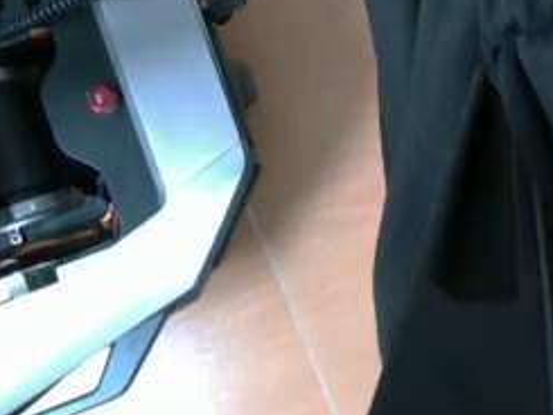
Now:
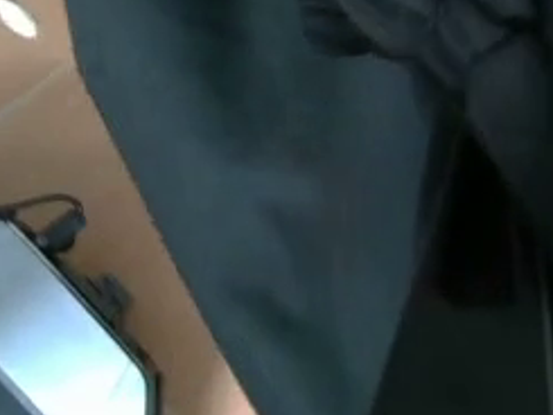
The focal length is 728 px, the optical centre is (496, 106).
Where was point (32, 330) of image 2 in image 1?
[170, 78]
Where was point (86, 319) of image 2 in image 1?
[217, 90]
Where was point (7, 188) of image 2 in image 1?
out of view
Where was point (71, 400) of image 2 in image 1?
[178, 153]
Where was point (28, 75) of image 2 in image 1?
out of view
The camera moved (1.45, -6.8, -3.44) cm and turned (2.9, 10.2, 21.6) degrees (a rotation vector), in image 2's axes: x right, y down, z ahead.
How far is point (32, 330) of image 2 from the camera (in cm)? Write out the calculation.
In image 1: (170, 78)
Lens distortion: too large to triangulate
Estimated depth ≈ 74.5 cm
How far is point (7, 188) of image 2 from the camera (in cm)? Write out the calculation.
In image 1: out of view, so can't triangulate
Estimated depth ≈ 98.5 cm
